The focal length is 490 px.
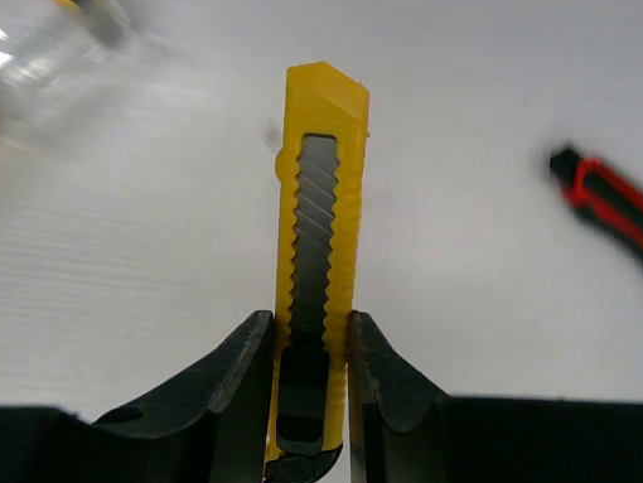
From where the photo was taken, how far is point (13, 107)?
0.750ft

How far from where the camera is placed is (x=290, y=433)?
5.31 inches

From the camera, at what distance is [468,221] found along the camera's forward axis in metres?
0.282

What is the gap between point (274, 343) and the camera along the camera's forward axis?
0.444 ft

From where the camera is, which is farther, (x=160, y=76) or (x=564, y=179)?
(x=564, y=179)

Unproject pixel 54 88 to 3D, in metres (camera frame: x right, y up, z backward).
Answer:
(-0.124, 0.071, -0.232)

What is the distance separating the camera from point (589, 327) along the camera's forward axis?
30.5 cm

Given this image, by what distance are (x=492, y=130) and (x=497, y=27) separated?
56 mm

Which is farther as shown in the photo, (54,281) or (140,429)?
(54,281)

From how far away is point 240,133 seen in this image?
0.251 meters

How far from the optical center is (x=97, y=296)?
0.798 ft

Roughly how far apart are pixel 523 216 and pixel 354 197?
196 millimetres

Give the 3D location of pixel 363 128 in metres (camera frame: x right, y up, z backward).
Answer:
(0.011, 0.028, -0.124)

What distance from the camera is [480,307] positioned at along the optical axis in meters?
0.288

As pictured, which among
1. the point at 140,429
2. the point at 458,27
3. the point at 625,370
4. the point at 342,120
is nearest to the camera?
the point at 140,429

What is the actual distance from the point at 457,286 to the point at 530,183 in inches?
2.93

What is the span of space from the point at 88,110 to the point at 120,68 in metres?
0.025

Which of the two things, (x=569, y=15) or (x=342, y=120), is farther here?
(x=569, y=15)

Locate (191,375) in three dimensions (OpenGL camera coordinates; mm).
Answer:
(-25, -26, -94)

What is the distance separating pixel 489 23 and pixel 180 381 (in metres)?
0.263

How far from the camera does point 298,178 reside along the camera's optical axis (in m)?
0.126

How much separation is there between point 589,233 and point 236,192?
21.3 cm

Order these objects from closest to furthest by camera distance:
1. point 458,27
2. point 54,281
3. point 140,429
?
point 140,429, point 54,281, point 458,27
